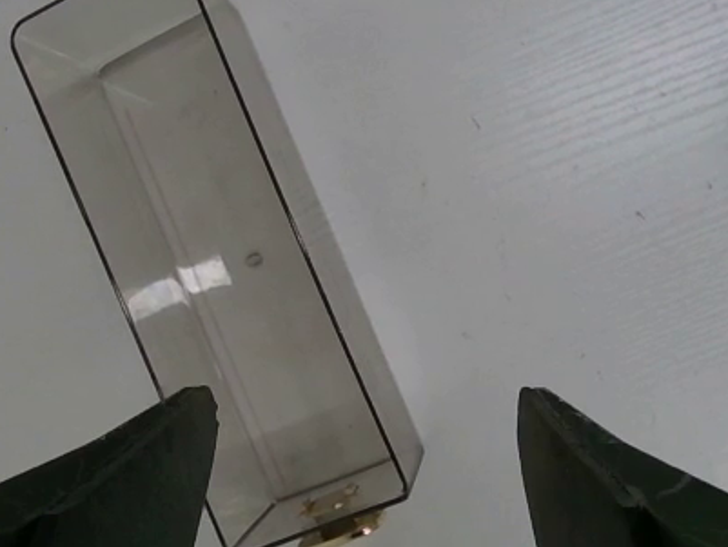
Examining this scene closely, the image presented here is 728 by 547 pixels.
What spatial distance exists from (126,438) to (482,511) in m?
0.235

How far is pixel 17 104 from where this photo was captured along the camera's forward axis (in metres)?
0.349

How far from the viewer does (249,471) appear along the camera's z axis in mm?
331

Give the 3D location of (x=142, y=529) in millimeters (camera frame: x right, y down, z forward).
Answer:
(-34, 39, 106)

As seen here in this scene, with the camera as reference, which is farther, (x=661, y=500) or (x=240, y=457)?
(x=240, y=457)

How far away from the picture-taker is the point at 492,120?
0.308 m

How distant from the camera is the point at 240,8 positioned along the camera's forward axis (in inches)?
12.96

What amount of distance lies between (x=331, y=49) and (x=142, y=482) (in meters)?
0.251

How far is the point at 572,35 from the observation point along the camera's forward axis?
0.302m

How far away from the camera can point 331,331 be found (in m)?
0.323

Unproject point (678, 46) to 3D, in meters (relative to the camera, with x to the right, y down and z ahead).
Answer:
(0.130, -0.093, 0.294)

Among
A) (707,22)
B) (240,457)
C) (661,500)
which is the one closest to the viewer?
(661,500)

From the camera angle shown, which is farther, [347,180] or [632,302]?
[347,180]

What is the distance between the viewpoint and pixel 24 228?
0.350 m

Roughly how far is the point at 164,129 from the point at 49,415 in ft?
0.494

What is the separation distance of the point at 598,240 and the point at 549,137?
4.9 centimetres

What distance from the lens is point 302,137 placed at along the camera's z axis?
0.324m

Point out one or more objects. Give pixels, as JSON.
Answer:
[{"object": "clear plastic box", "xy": [220, 224]}]
